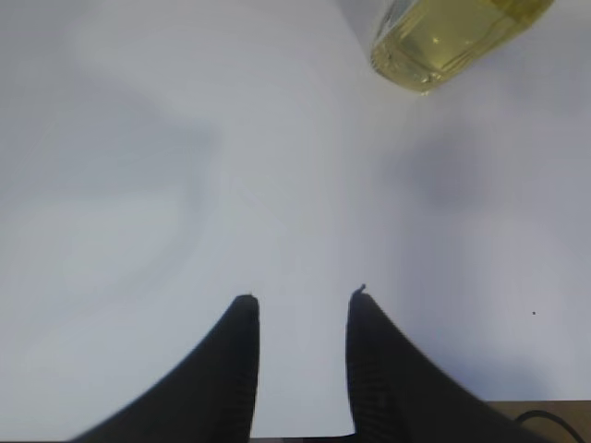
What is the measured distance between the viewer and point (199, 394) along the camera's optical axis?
0.074 meters

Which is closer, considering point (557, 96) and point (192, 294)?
point (192, 294)

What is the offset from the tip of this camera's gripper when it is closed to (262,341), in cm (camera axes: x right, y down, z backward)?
(-2.7, 6.9, -21.9)

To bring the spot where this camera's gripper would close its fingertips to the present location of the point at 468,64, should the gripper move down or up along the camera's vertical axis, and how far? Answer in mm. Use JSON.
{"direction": "up", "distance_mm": 123}

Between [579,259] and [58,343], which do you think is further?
[579,259]

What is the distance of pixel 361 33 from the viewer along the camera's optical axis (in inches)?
13.95

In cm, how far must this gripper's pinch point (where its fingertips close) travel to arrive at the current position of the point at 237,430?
3.7

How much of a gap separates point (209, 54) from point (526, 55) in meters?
0.255

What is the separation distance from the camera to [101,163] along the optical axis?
1.073ft

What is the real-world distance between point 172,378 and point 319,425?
0.977 ft

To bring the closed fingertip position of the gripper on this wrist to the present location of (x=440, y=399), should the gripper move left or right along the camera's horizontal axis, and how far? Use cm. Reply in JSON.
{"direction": "right", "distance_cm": 2.1}

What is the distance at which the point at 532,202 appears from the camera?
0.372m

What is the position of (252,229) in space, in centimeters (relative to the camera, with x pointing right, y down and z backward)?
(-3.2, 1.7, -34.1)

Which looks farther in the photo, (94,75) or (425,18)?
(94,75)

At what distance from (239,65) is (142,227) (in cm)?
13.9

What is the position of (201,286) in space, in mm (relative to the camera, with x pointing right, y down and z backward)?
(-69, 59, -335)

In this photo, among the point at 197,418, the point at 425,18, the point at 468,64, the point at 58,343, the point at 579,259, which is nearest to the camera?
the point at 197,418

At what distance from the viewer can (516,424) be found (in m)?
0.067

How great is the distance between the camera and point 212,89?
0.338 m

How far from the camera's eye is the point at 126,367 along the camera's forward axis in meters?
0.326

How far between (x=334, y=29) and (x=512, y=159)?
17.7cm

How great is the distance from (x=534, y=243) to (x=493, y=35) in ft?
0.633

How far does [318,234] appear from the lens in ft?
1.139

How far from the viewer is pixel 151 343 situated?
12.96 inches

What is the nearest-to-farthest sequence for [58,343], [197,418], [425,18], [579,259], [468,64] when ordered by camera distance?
1. [197,418]
2. [425,18]
3. [468,64]
4. [58,343]
5. [579,259]

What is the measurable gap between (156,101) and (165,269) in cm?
12.3

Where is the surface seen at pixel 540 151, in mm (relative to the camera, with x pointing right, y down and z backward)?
(200, -45, -374)
